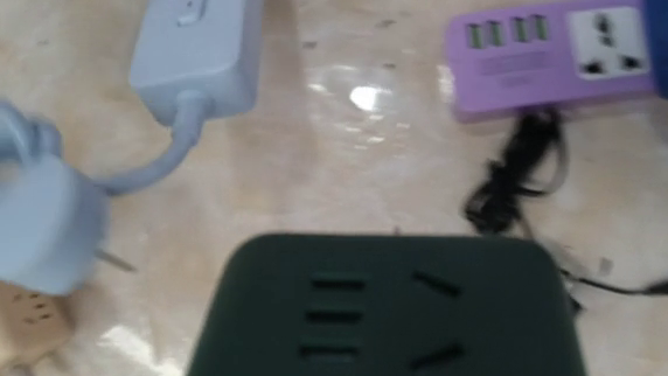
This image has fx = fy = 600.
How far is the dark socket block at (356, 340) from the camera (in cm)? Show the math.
True size ≈ 5.1 cm
Opposite edges: (199, 340), (578, 340)
Size in pixels = 578 - 199 = 379 px
Depth = focal length · true size / size in pixels = 600 · 5.1 / 379 = 8.1 cm
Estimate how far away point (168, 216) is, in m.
0.31
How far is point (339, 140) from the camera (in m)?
0.31
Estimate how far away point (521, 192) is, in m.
0.28
